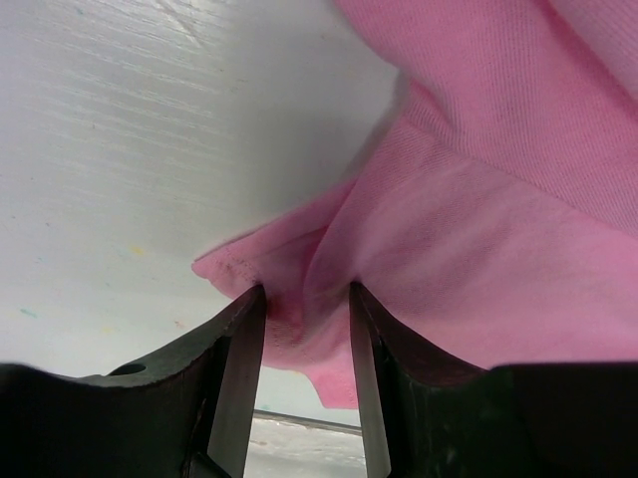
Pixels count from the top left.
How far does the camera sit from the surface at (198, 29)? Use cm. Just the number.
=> 8.3
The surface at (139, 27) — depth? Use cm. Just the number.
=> 8.3
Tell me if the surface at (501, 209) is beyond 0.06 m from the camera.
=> Yep
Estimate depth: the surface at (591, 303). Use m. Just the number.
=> 0.143
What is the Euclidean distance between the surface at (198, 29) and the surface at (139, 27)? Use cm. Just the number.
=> 1.3
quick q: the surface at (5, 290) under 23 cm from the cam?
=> Yep
